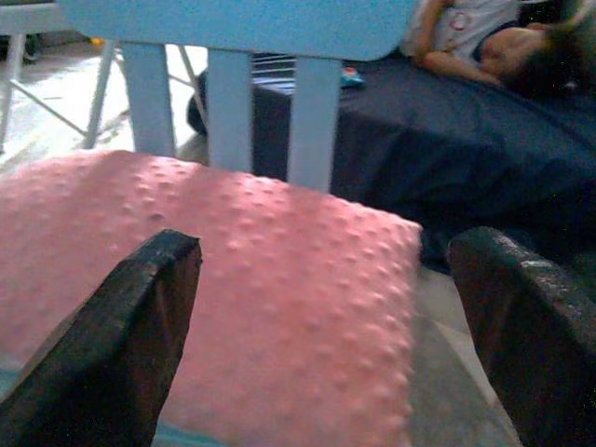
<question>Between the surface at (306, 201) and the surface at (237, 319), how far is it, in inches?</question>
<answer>5.5</answer>
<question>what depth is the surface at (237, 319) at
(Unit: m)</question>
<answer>0.251</answer>
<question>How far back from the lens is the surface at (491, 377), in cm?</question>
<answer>8.3</answer>
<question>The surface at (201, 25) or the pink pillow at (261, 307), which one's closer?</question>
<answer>pink pillow at (261, 307)</answer>
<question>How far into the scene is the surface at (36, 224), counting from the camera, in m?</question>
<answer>0.304</answer>
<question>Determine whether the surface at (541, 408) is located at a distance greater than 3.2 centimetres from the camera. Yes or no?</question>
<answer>Yes.</answer>
